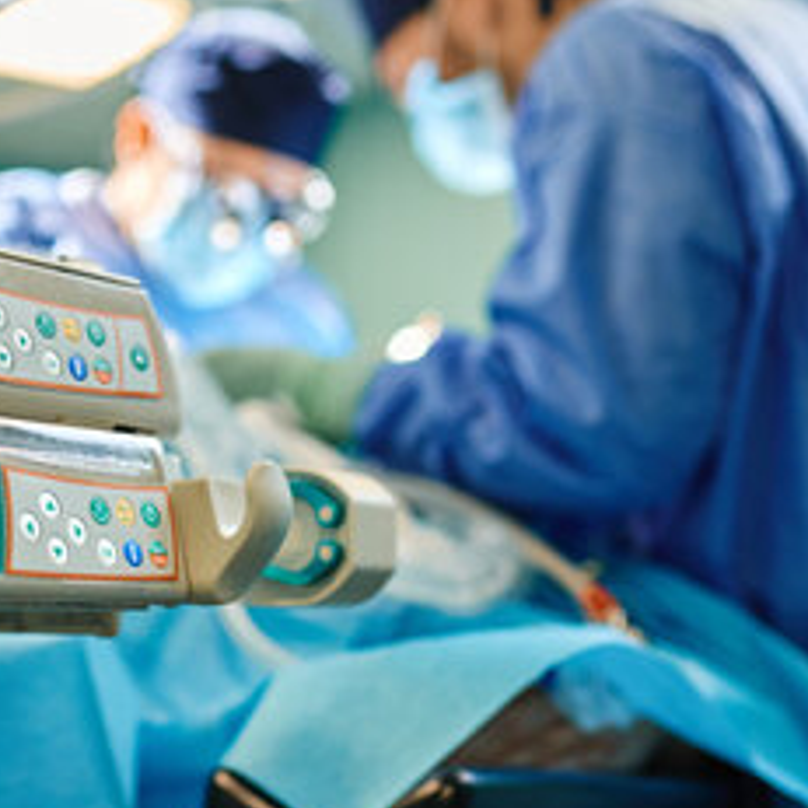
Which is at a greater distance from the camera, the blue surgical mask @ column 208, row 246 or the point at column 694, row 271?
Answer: The blue surgical mask @ column 208, row 246
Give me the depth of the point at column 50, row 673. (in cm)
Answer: 129 centimetres
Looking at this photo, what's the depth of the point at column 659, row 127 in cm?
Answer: 155 centimetres
